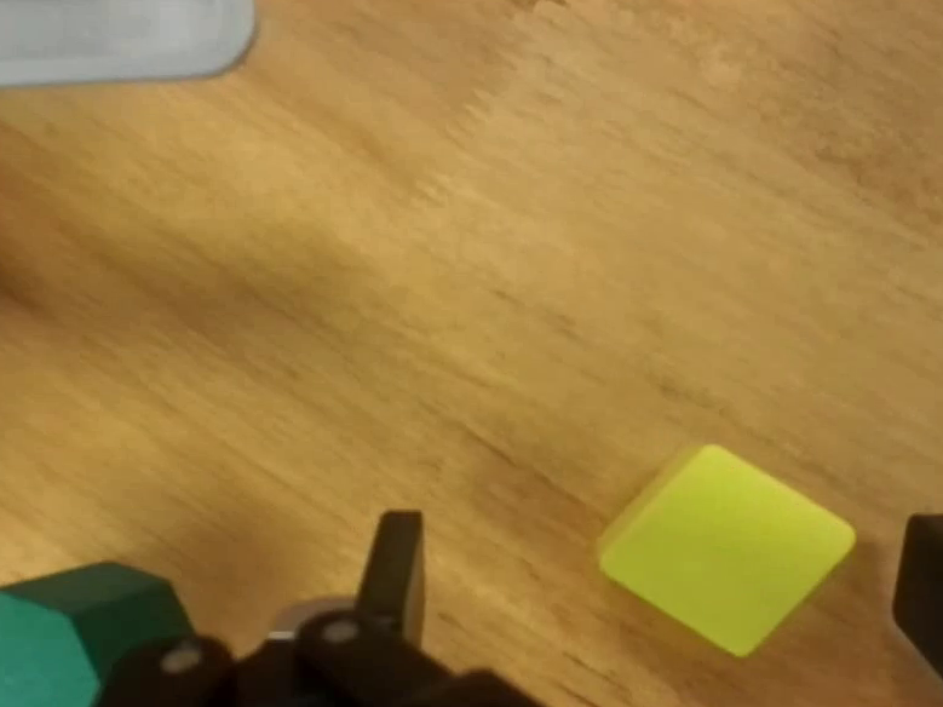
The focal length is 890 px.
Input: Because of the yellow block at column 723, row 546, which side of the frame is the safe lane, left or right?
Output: left
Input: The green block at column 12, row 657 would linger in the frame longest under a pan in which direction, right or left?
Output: left
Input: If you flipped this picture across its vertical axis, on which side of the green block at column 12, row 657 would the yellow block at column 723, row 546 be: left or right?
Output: left
